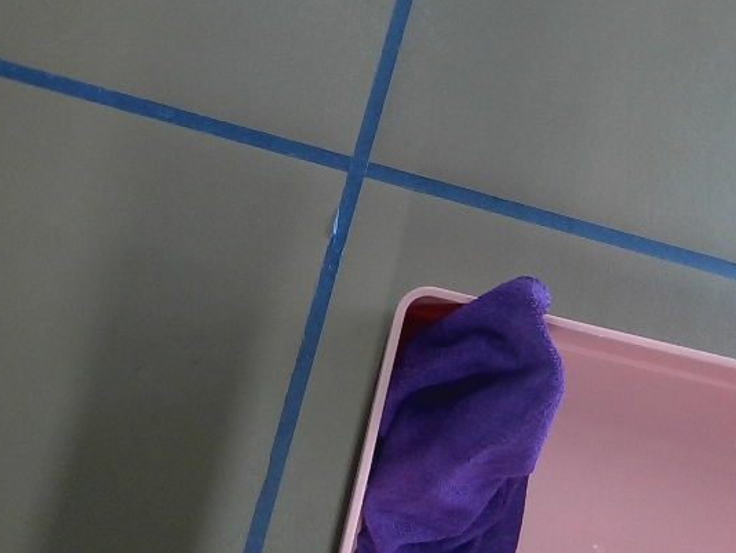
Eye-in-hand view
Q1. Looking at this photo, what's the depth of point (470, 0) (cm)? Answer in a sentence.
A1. Looking through the camera, point (470, 0) is about 41 cm away.

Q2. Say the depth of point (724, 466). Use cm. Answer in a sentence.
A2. The camera sees point (724, 466) at a depth of 40 cm.

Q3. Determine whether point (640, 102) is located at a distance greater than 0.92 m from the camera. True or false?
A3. false

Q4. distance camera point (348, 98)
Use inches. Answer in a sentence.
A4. Point (348, 98) lies at roughly 16 in from the camera.

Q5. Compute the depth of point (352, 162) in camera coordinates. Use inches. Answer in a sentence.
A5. Point (352, 162) is at a depth of 16 in.

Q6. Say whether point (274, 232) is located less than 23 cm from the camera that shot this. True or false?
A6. false

